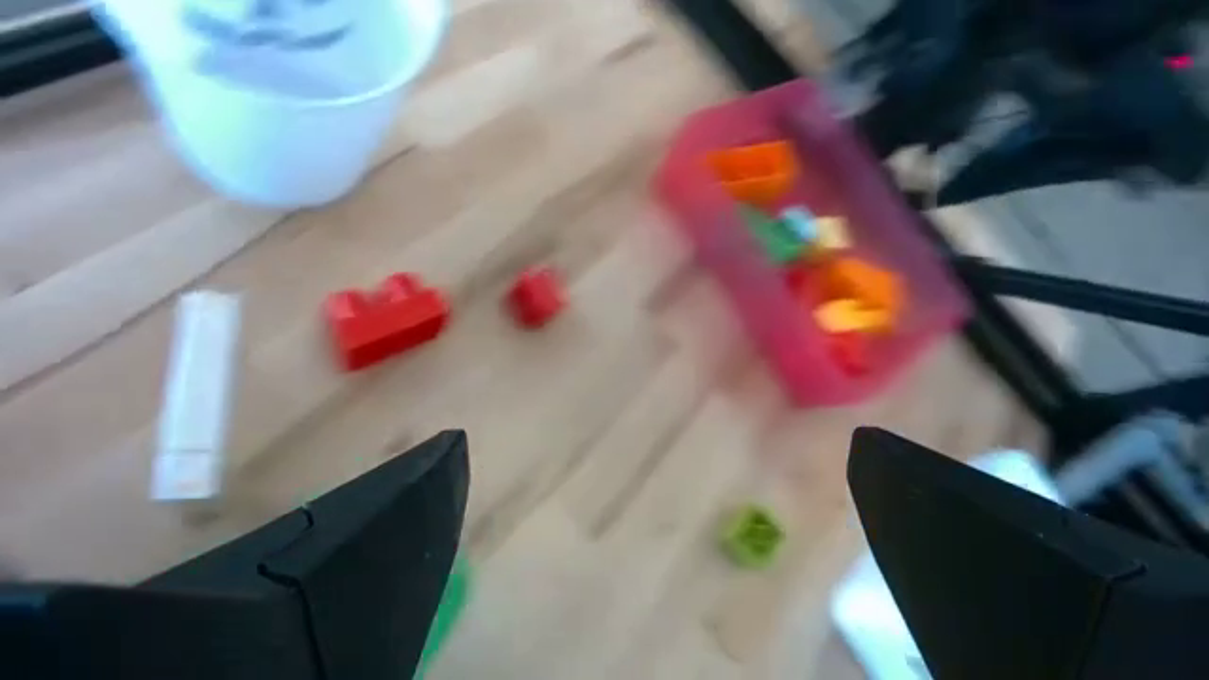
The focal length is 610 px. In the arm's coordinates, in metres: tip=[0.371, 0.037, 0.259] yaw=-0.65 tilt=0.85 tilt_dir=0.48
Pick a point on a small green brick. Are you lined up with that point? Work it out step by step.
Small green brick: pixel (752, 535)
Where the gripper would land if lowered straight down: (412, 553)
Gap right in the image ≈ 0.219 m
Gap up in the image ≈ 0.017 m
Image right, in the arm's axes = (cos(yaw), sin(yaw)) = (cos(-0.65), sin(-0.65)) = (0.796, -0.605)
Image up, in the arm's axes = (-sin(yaw), cos(yaw)) = (0.605, 0.796)
Move = gap right × image right + gap up × image up = 0.219 × (0.796, -0.605) + 0.017 × (0.605, 0.796) = (0.185, -0.119) m
Goal = tip + move = (0.371, 0.037) + (0.185, -0.119) = (0.556, -0.082) m
Length of the move = √(0.185² + (-0.119)²) = 0.220 m
Lined up (within 0.02 m)? 0.220 ≥ 0.02, so no
